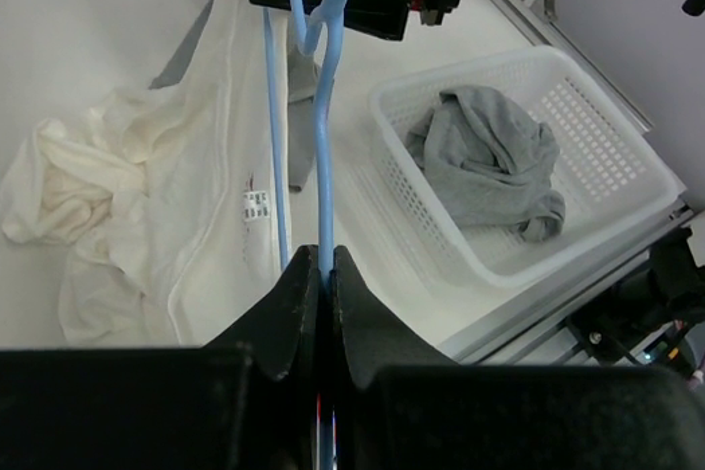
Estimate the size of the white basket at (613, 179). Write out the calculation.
Real size ≈ 26.6 cm
Opposite edges: (463, 63), (573, 259)
Size in the image = √((573 − 463)² + (259 − 63)²) = 225 px
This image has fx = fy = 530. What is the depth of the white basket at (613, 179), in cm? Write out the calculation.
Depth = focal length × real size ÷ size in the image = 530 × 26.6 ÷ 225 = 62.7 cm
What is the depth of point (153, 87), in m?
0.629
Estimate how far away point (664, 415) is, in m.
0.031
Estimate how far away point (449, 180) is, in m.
0.587
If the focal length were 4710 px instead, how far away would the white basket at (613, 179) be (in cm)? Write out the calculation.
Depth = focal length × real size ÷ size in the image = 4710 × 26.6 ÷ 225 = 556.8 cm
